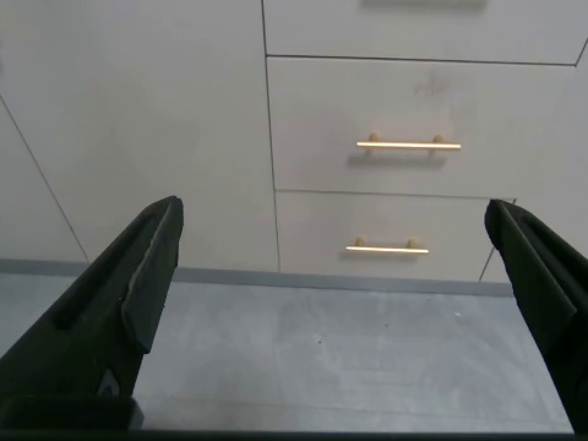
What's the depth of the point at (136,107) in this frame? Tell me briefly.
It's roughly 57.9 centimeters from the lens.
Give the depth of the point at (37,235) relative to the camera. Tell me briefly.
It's roughly 79.3 centimeters from the lens.
what depth is the point at (395,189) at
Tell me briefly.
About 62.4 centimeters from the camera.
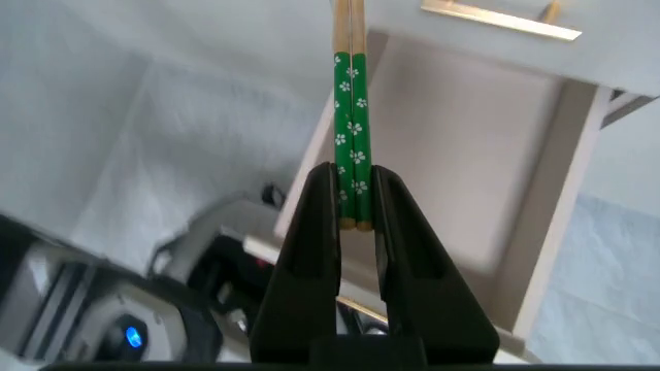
What's the depth of the point at (628,18) in this frame? Tell me briefly.
It's roughly 25.4 centimeters from the lens.
Give the depth of the point at (649,108) relative to the camera. Tell me briefly.
It's roughly 33.9 centimeters from the lens.
what depth is the point at (185,136) at
Tell me briefly.
About 113.5 centimeters from the camera.
